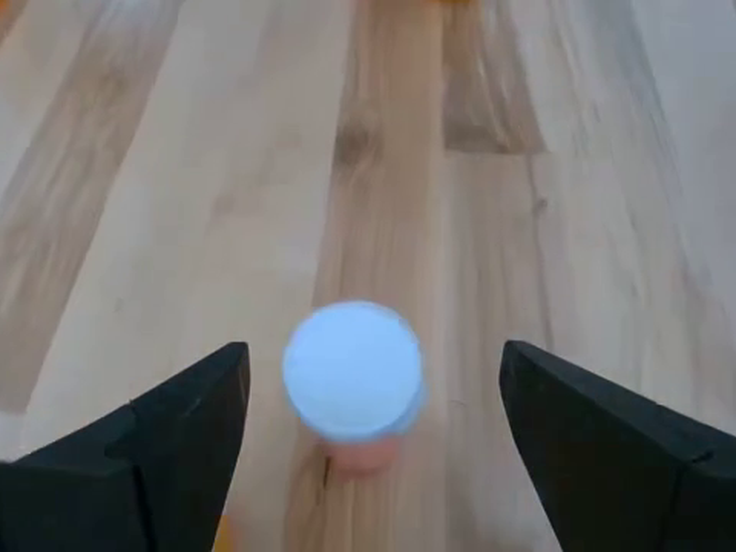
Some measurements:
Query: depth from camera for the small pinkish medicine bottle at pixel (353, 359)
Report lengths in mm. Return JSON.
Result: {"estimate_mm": 91}
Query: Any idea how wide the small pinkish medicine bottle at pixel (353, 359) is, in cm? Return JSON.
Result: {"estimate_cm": 2.5}
